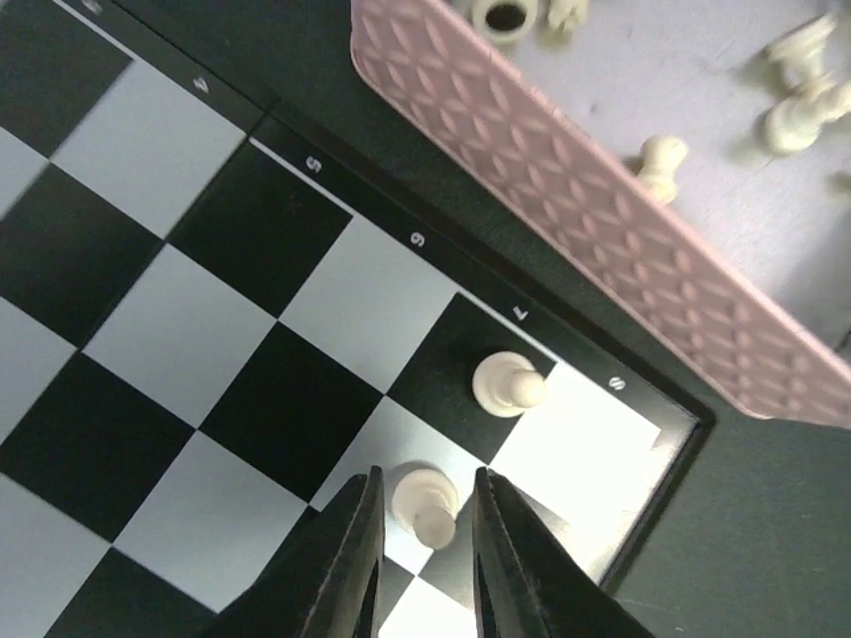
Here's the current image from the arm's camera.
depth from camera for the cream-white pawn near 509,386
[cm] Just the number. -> 11.1
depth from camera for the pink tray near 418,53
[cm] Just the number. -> 11.5
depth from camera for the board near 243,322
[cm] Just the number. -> 12.4
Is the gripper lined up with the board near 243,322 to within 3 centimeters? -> No
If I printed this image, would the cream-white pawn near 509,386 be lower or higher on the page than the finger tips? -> Higher
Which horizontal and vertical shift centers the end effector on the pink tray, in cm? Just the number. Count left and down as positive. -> (0.3, -7.5)
